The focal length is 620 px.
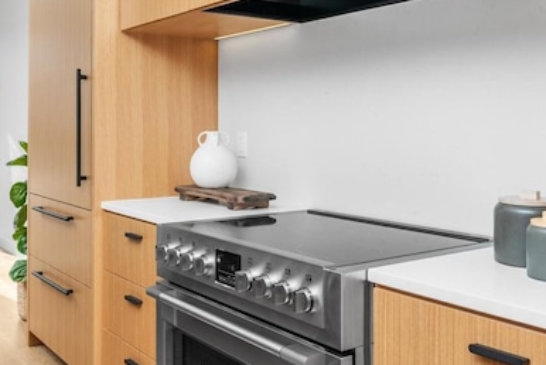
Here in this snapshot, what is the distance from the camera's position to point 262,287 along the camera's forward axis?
5.12 feet

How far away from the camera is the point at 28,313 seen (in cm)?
335

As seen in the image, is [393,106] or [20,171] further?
[20,171]

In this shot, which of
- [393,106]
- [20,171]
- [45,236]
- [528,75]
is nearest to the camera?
[528,75]

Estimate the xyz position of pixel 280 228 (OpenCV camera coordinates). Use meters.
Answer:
(0.02, 0.14, 1.95)

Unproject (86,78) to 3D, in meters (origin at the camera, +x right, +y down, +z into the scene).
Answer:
(-0.80, -0.44, 2.61)

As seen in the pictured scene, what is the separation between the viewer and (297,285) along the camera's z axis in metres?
1.47

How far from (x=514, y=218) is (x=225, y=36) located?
168cm

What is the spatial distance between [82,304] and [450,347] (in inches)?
75.3

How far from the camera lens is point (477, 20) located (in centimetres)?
179

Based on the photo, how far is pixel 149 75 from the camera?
8.73 feet

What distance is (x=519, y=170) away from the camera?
1692 mm

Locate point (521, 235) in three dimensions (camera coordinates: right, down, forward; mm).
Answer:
(539, 114, 1405)

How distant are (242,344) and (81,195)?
132 cm

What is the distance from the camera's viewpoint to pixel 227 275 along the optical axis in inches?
67.9

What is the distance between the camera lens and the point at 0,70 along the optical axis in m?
6.04

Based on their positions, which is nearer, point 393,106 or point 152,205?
point 393,106

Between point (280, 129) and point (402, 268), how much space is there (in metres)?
1.21

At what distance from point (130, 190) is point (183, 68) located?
1.94 feet

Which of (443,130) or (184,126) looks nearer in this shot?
(443,130)

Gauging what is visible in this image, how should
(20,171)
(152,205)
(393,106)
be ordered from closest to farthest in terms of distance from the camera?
(393,106) → (152,205) → (20,171)

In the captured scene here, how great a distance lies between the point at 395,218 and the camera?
206cm

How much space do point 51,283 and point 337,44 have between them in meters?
1.80
